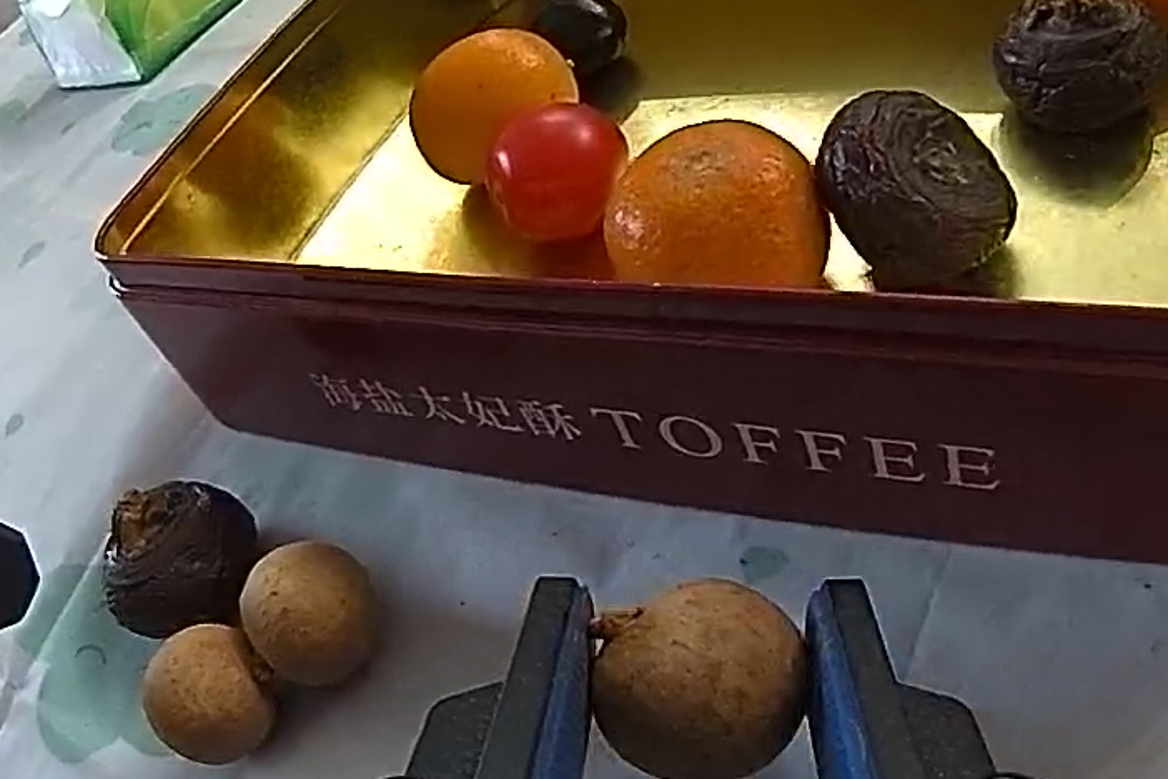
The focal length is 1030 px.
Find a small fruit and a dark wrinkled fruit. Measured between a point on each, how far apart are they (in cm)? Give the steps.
Small fruit: pixel (475, 85), depth ≈ 22.6 cm
Dark wrinkled fruit: pixel (919, 190), depth ≈ 17.0 cm
Difference across the image ≈ 9.5 cm
Depth difference = 22.6 - 17.0 = 5.6 cm
Total distance = sqrt(difference across the image^2 + depth difference^2) = sqrt(9.5^2 + 5.6^2) = 11.0 cm
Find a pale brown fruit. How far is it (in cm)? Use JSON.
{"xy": [207, 701], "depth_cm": 14.2}
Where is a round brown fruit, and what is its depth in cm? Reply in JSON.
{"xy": [697, 678], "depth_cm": 10.8}
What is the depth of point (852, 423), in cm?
13.6
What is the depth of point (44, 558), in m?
0.200
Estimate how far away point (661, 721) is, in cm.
10.8
